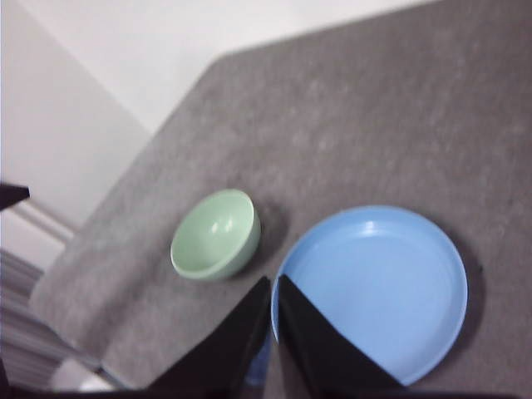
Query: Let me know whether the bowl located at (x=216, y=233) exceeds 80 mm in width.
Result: Yes
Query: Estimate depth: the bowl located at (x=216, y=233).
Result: Approximately 564 mm.
